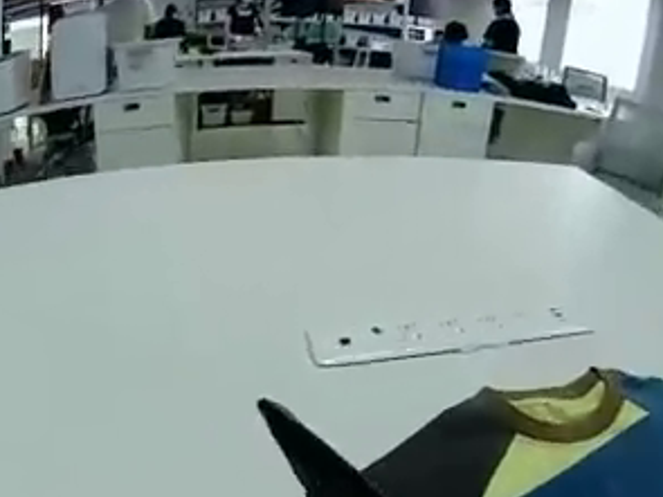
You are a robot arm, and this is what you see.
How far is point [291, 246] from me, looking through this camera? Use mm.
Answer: roughly 567 mm
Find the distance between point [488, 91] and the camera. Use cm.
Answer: roughly 244.2 cm
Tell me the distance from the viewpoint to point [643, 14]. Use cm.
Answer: roughly 413.7 cm
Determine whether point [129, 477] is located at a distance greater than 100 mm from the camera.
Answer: yes
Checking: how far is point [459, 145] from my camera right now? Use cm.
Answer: roughly 238.6 cm
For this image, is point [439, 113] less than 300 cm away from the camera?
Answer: yes
